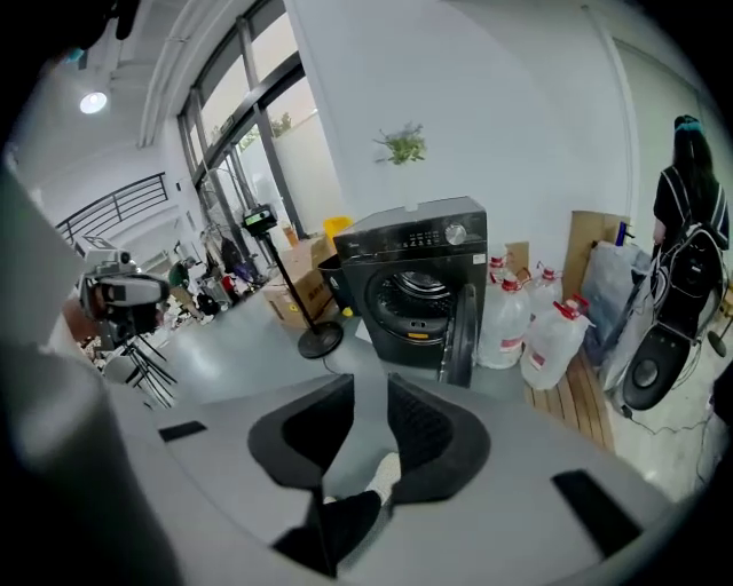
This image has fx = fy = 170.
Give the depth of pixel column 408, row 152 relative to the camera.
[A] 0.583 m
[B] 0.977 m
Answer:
A
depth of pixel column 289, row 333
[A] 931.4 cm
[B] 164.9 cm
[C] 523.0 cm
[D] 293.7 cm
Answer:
B
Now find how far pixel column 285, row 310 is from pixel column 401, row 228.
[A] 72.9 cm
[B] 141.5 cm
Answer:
B
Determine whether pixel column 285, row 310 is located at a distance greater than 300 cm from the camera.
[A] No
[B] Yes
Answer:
A
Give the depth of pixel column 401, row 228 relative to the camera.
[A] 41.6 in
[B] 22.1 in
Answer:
B
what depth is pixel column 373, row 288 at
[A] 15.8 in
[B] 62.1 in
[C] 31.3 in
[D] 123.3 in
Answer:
C
